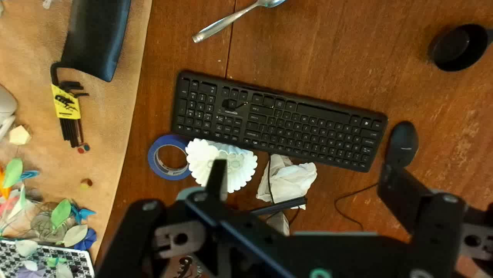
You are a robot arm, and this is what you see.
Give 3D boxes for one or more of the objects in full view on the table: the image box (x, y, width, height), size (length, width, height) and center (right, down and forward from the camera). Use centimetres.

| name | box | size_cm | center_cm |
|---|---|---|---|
| black keyboard | [172, 71, 216, 101] | [44.4, 13.8, 2.4] | [6.6, -3.5, 60.7] |

